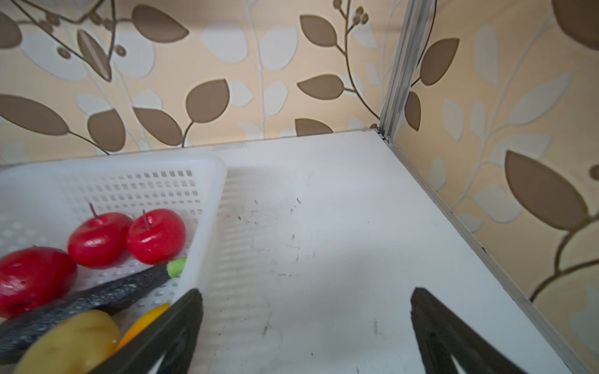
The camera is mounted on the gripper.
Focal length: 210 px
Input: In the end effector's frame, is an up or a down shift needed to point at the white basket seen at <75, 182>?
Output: down
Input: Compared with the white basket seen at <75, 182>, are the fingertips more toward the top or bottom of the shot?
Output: bottom
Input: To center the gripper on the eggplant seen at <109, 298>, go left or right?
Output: left
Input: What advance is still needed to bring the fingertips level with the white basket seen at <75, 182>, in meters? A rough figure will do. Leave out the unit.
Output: 0.17
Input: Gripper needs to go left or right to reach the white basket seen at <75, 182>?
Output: left
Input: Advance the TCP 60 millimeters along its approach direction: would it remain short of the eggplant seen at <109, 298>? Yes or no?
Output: yes
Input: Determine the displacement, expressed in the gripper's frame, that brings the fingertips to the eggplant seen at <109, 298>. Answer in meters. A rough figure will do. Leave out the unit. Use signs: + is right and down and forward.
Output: (-0.20, 0.11, 0.08)
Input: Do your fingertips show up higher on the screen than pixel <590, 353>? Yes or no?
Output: yes
